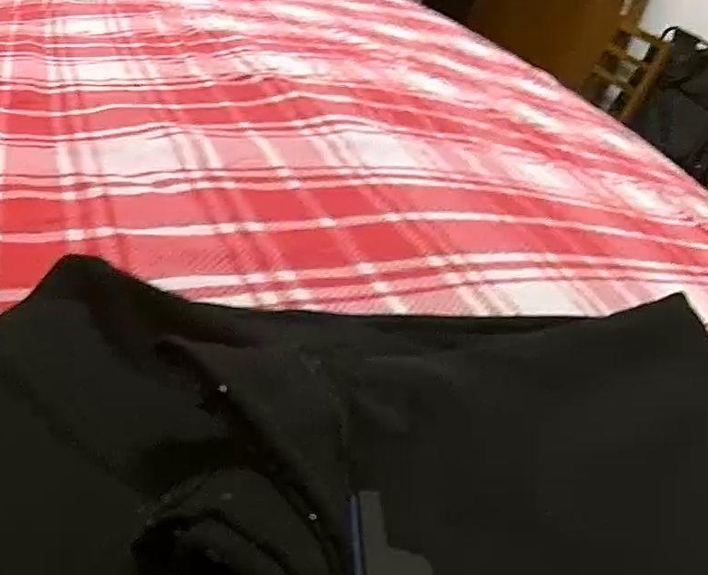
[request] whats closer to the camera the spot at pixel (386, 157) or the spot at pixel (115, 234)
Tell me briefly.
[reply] Closer: the spot at pixel (115, 234)
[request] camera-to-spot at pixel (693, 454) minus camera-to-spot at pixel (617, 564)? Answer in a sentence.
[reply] That's about 51 mm.
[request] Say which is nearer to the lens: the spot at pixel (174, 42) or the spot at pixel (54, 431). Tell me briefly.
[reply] The spot at pixel (54, 431).
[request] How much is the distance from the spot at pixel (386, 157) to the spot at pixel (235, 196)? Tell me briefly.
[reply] Approximately 130 mm.
